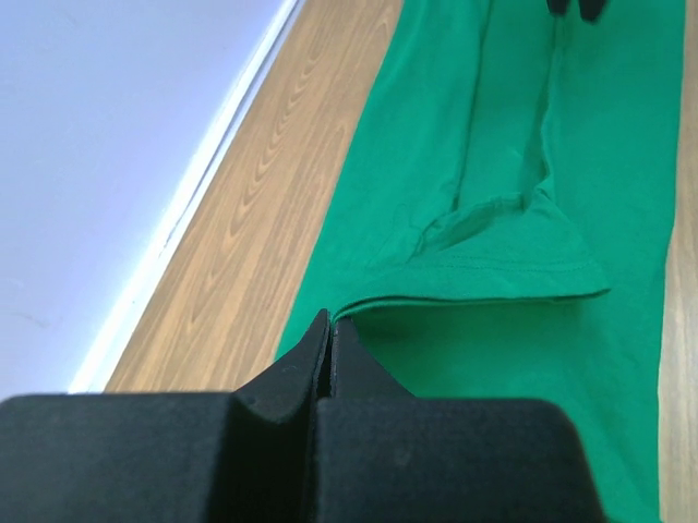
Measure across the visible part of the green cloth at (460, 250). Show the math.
True size ~ 24.9 cm
Opposite edges: (318, 243), (664, 261)
Size in the image = sqrt((664 - 318)**2 + (261 - 243)**2) = 346 px
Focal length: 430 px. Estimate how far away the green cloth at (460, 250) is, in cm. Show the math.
Depth = focal length * true size / size in the image = 430 * 24.9 / 346 = 30.9 cm
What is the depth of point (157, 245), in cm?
45.8
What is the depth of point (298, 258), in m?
0.379
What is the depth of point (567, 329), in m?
0.267
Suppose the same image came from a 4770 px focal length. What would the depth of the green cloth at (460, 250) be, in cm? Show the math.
Depth = focal length * true size / size in the image = 4770 * 24.9 / 346 = 343.3 cm
